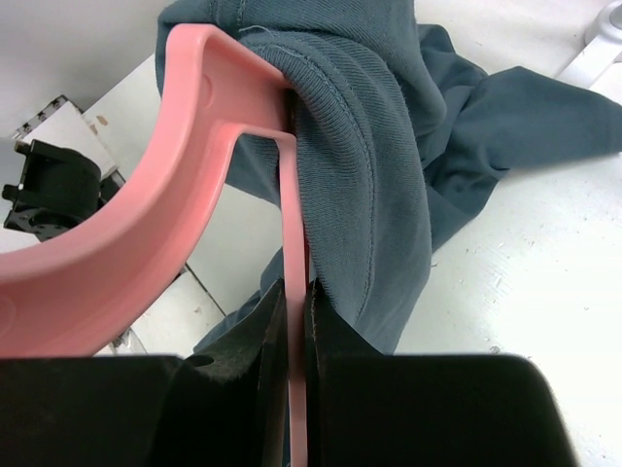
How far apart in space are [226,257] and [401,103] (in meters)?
0.33

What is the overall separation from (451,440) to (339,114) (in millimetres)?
89

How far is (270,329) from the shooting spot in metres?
0.09

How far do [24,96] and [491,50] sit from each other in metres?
0.68

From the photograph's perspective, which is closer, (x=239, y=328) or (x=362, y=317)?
(x=239, y=328)

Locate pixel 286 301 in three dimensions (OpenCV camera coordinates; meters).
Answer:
(-0.008, 0.020, 0.117)

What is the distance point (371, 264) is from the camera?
0.473 feet

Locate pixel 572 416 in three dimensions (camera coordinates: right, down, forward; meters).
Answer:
(0.202, 0.140, 0.294)

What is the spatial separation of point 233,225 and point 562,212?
33.4 centimetres

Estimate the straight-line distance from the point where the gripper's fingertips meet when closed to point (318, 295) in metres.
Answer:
0.03

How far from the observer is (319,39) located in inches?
4.32

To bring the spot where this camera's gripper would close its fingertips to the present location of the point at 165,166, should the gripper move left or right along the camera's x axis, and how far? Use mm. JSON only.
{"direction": "left", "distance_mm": 23}

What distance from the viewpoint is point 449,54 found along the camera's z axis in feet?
1.31

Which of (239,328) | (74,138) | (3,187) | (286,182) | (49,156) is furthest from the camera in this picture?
(74,138)

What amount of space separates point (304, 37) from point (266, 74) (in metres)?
0.02

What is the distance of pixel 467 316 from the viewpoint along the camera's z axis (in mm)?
341

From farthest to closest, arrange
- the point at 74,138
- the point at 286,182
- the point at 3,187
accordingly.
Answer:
the point at 74,138 → the point at 3,187 → the point at 286,182

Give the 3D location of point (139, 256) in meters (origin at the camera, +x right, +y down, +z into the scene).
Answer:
(-0.035, 0.004, 0.077)

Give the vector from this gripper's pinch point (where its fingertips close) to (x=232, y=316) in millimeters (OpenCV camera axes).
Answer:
(-76, 62, 242)

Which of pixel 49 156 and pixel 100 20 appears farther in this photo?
pixel 100 20

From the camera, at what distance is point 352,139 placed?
10.8cm

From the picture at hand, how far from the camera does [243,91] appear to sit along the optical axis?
0.296ft

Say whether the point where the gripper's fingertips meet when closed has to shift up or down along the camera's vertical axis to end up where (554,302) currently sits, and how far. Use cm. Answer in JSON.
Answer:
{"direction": "down", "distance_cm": 3.7}

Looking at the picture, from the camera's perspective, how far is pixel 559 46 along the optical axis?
1.385 feet

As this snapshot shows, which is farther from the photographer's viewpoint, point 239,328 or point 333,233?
point 333,233

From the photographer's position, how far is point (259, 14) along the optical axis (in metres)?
0.11

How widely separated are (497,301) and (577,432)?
0.366 feet
